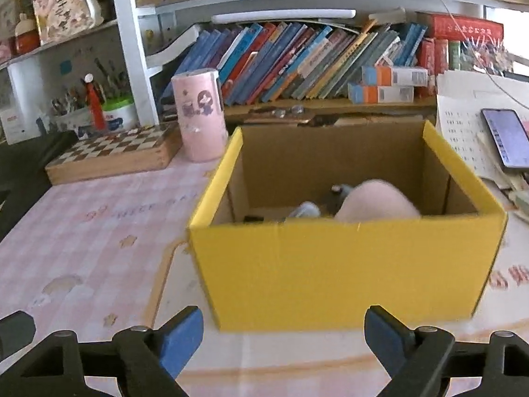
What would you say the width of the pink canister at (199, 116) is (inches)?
Maybe 3.3 inches.
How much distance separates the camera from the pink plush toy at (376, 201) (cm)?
Roughly 32.7 centimetres from the viewpoint.
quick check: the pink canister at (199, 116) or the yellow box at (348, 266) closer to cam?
The yellow box, it seems.
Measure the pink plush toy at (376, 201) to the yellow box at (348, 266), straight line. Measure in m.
Close to 0.100 metres.
